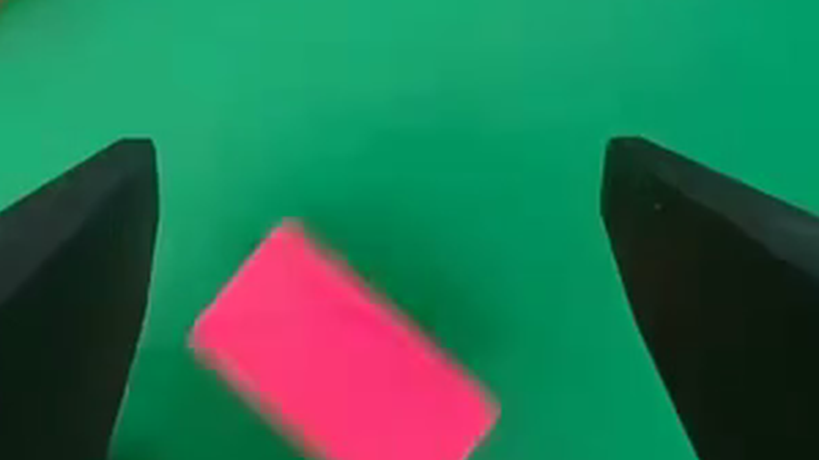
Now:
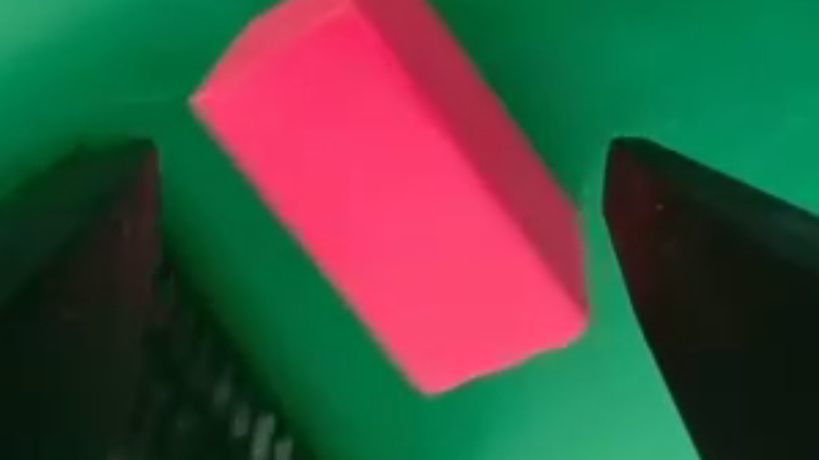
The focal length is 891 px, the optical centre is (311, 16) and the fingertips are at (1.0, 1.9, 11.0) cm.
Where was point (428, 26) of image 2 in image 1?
[341, 267]
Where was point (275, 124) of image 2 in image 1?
[257, 333]
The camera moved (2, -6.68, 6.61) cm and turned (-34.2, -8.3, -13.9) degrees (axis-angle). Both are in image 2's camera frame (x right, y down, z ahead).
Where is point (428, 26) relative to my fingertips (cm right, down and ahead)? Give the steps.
Match in image 1: (341, 267)
Lens distortion: small
Corrected for the turn = (341, 267) rotated by (34.2, 8.3, 13.9) degrees = (480, -261)
Parallax in y = -261 − 26 = -287 px
Pixels from centre = -261 − 16 = -277 px
Depth = (focal length × move down − pixels from centre × move ahead) / parallax = (891 × (-6.68) − (-277) × 6.61) / (-287) = (-5951.88 − (-1830.97)) / (-287) = -4120.91 / (-287) = 14.4 cm
Right of the camera = (x − centre x) × depth / focal length = (428 − 311) × 14.4 / 891 = 1.9 cm
Down from the camera = (y − centre y) × depth / focal length = (26 − 16) × 14.4 / 891 = 0.2 cm
From the fingertips = (right, down, depth) − fingertips = (1.9, 0.2, 14.4) − (1.0, 1.9, 11.0) = (0.9, -1.7, 3.4) cm
If I closed now, would that point be between the fingertips? no
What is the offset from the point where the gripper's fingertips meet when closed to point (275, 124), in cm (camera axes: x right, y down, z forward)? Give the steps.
Match in image 1: (257, 333)
Lens distortion: small
Corrected for the turn = (257, 333) rotated by (34.2, 8.3, 13.9) degrees = (381, -218)
Parallax in y = -218 − 124 = -342 px
Pixels from centre = -218 − 16 = -234 px
Depth = (focal length × move down − pixels from centre × move ahead) / parallax = (891 × (-6.68) − (-234) × 6.61) / (-342) = (-5951.88 − (-1546.74)) / (-342) = -4405.14 / (-342) = 12.9 cm
Right of the camera = (x − centre x) × depth / focal length = (275 − 311) × 12.9 / 891 = -0.5 cm
Down from the camera = (y − centre y) × depth / focal length = (124 − 16) × 12.9 / 891 = 1.6 cm
From the fingertips = (right, down, depth) − fingertips = (-0.5, 1.6, 12.9) − (1.0, 1.9, 11.0) = (-1.5, -0.3, 1.9) cm
If I closed now, would that point be between the fingertips? no
